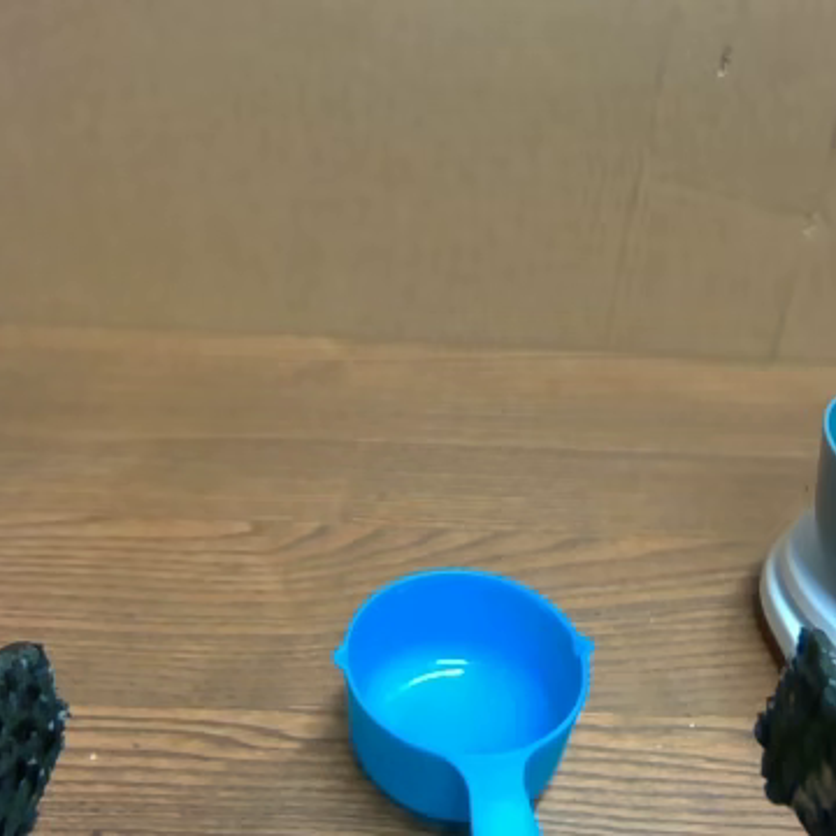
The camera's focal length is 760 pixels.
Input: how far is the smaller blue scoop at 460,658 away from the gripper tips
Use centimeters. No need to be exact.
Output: 23 cm
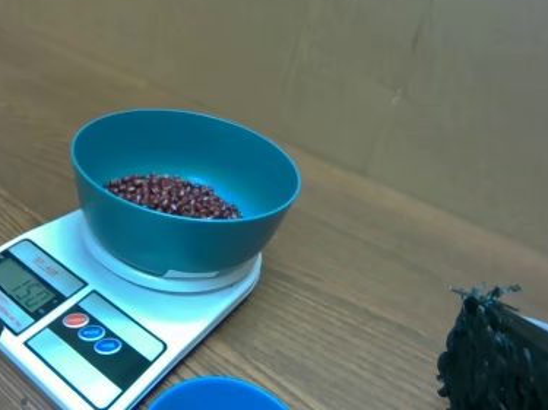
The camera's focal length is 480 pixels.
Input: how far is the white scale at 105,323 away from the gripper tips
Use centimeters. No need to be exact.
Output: 23 cm
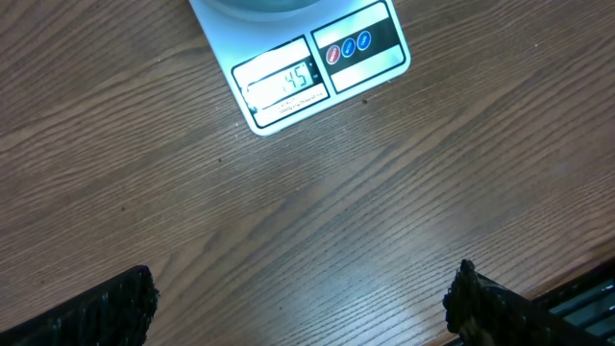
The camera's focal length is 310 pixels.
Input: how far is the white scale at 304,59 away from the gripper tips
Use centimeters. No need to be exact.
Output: 21 cm
